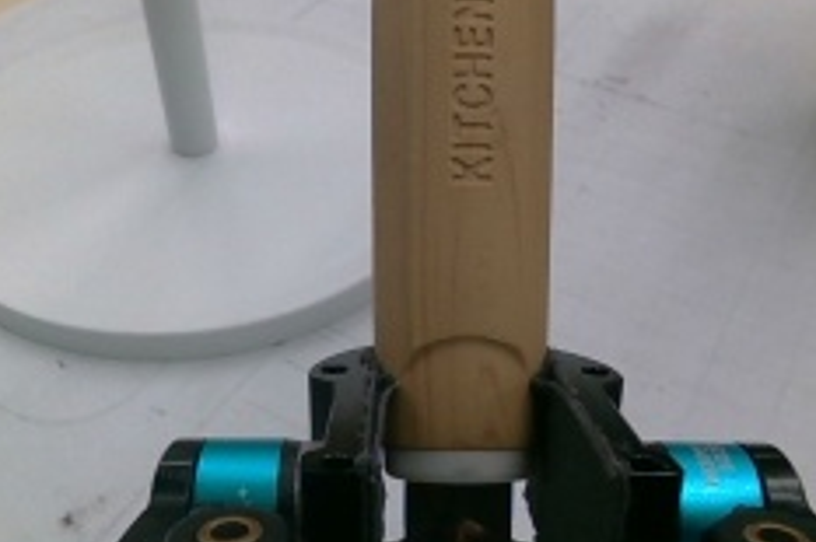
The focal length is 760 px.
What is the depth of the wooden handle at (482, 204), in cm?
8.4
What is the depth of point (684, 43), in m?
0.39
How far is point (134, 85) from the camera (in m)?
0.33
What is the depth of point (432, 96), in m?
0.08
